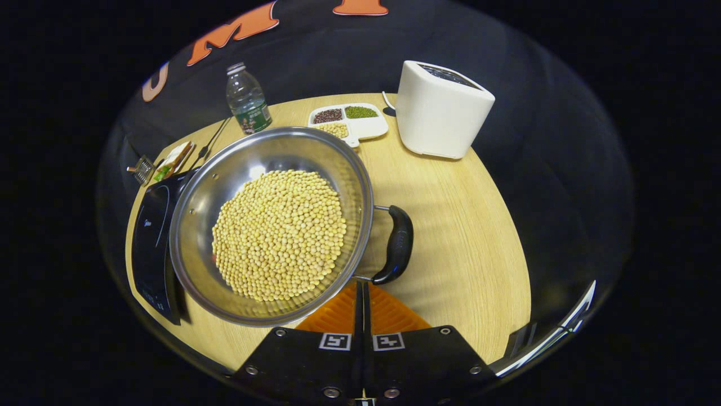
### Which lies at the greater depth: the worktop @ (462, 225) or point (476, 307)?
worktop @ (462, 225)

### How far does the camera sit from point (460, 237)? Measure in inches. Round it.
7

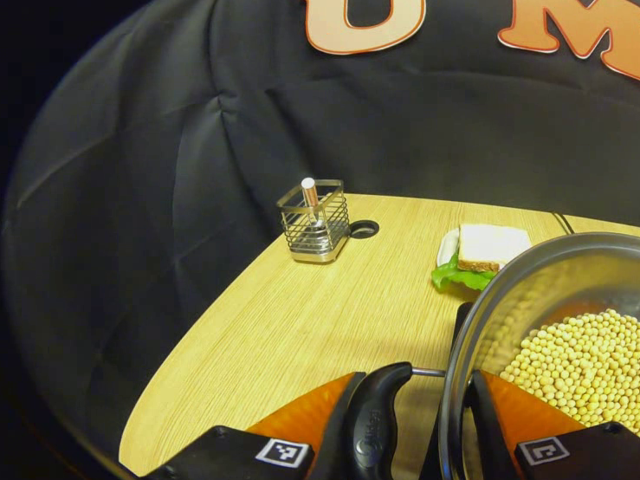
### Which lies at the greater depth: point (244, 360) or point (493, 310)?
point (244, 360)

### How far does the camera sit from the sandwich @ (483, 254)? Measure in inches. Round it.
11

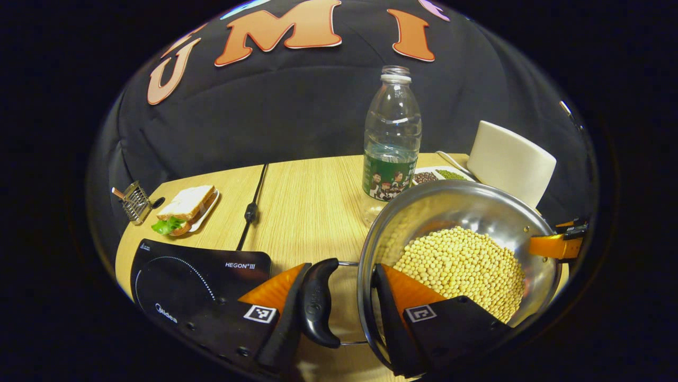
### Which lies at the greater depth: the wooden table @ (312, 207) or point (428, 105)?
point (428, 105)

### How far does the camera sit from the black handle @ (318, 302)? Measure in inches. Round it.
3

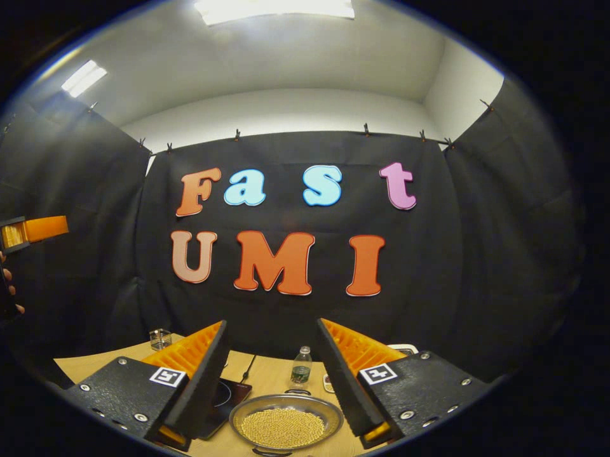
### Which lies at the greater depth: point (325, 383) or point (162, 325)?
point (162, 325)

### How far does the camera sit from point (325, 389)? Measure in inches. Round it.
19

